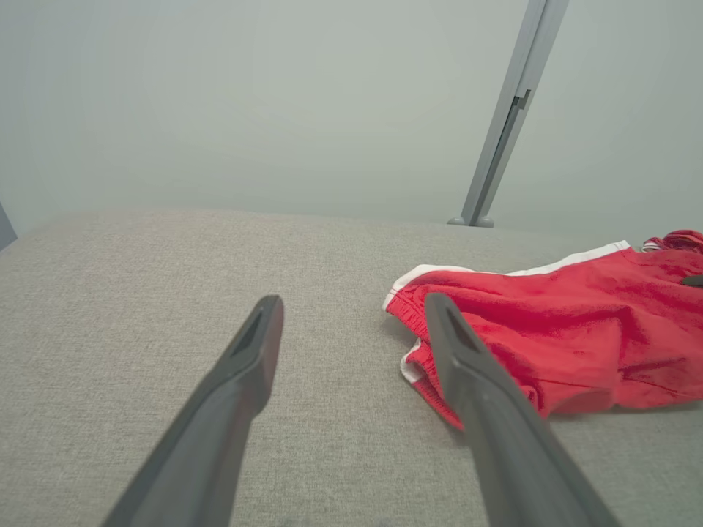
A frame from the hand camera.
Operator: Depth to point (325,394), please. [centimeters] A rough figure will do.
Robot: Approximately 23 centimetres.
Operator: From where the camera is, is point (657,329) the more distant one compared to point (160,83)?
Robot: No.
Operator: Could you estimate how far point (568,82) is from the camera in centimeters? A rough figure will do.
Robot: Approximately 66 centimetres.
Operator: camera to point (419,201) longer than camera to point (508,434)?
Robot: Yes.
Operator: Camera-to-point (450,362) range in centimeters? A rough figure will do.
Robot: Approximately 8 centimetres.
